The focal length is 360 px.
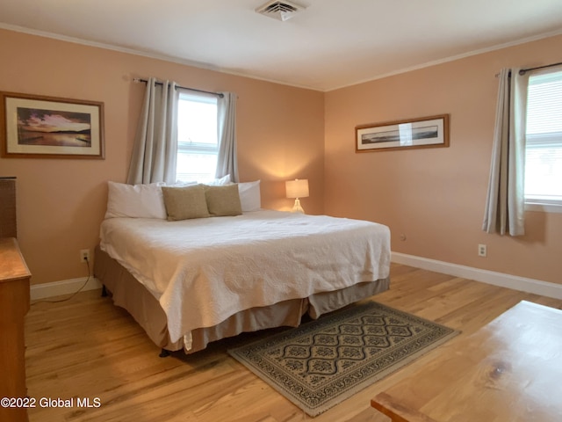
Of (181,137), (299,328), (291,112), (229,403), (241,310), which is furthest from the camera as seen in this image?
(291,112)

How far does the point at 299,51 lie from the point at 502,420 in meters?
3.46

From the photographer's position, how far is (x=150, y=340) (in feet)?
7.91

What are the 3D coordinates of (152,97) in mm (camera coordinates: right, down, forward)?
(-1275, -1127, 3586)

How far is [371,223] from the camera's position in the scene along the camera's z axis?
298 centimetres

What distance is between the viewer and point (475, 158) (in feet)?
12.0

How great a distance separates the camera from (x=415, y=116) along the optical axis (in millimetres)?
4156

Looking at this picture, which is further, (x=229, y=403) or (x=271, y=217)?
(x=271, y=217)

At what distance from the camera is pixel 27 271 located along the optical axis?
1.43 m

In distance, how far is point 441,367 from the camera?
3.57 ft

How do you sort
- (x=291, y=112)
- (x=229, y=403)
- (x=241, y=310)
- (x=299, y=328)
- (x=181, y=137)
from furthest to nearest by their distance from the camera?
(x=291, y=112) > (x=181, y=137) > (x=299, y=328) > (x=241, y=310) > (x=229, y=403)

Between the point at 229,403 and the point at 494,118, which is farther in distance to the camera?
the point at 494,118

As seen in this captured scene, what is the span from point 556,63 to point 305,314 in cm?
300

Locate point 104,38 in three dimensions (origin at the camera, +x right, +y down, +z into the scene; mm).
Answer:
(-1570, -1539, 3227)

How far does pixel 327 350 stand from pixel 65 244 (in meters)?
2.57

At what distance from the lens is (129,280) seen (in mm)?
2557

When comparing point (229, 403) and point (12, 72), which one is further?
point (12, 72)

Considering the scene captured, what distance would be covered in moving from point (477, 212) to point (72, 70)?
410 cm

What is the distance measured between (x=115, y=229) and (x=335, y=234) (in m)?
1.75

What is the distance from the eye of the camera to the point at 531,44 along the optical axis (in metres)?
3.26

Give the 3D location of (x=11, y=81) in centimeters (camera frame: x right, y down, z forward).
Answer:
(-224, -108, 301)

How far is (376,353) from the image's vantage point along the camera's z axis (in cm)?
223

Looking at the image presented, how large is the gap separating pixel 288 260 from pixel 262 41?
214 cm
